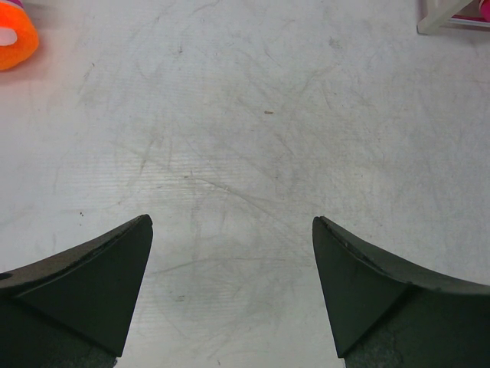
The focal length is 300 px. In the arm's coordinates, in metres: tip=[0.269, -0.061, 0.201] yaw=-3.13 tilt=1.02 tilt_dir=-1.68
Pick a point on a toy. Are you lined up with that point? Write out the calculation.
Toy: pixel (19, 40)
Going straight down, the gripper lands at: (208, 224)
Error right in the image ≈ -0.181 m
Error up in the image ≈ 0.168 m
Image right, in the arm's axes = (cos(yaw), sin(yaw)) = (cos(-3.13), sin(-3.13)) = (-1.000, -0.012)
Image up, in the arm's axes = (-sin(yaw), cos(yaw)) = (0.012, -1.000)
Move = error right · image right + error up · image up = -0.181 · (-1.000, -0.012) + 0.168 · (0.012, -1.000) = (0.183, -0.166) m
Goal = tip + move = (0.269, -0.061) + (0.183, -0.166) = (0.452, -0.227) m
Length of the move = √(0.183² + (-0.166)²) = 0.247 m
Lined up (within 0.02 m)? 0.247 ≥ 0.02, so no
